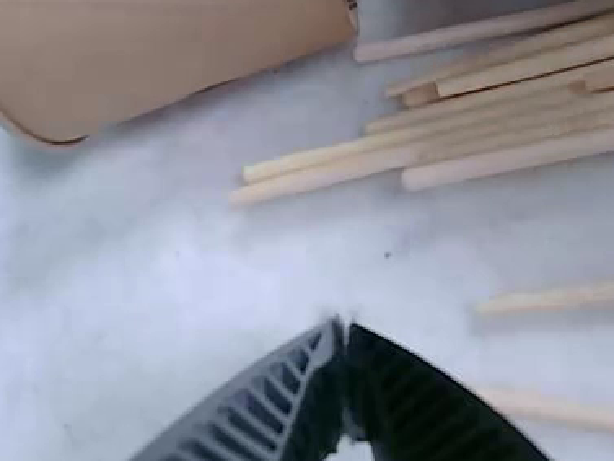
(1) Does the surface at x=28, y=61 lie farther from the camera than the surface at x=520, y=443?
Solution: Yes
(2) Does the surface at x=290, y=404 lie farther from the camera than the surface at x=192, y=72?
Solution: No
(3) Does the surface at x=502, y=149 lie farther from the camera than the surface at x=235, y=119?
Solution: No
